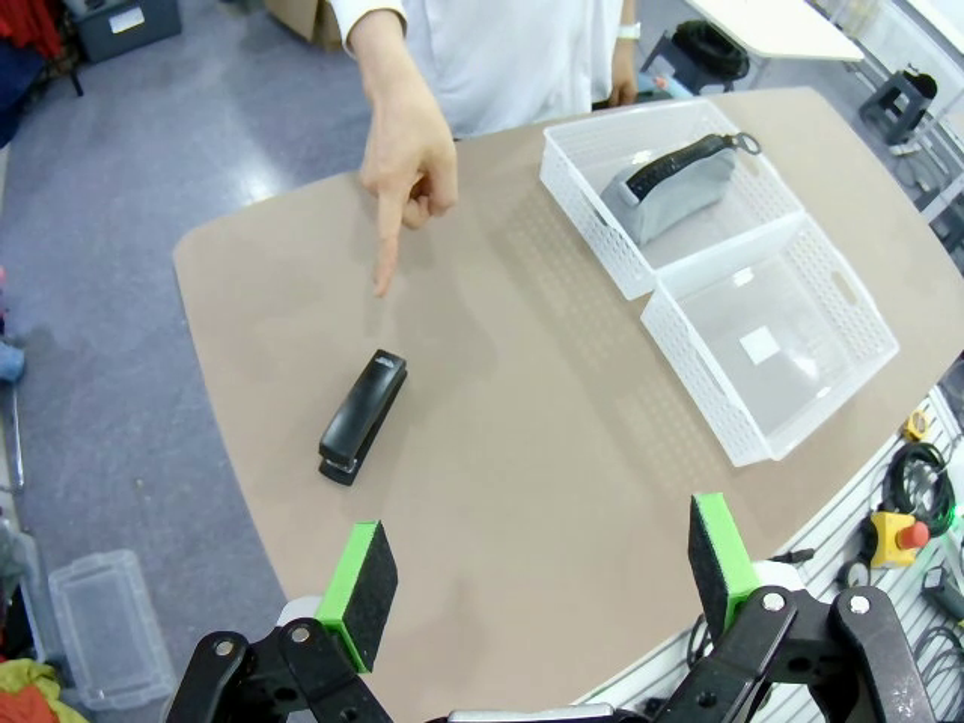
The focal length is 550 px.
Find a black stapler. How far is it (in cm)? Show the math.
Location: (363, 417)
Edge pixels: (329, 476), (391, 354)
Size in pixels = sqrt((391 - 329)^2 + (476 - 354)^2) = 137 px
Actual size: about 11.9 cm
Depth = focal length * actual size / size in pixels = 550 * 11.9 / 137 = 47.8 cm
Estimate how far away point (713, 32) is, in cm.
167.8
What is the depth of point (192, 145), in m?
1.732
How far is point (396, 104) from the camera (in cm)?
40.9
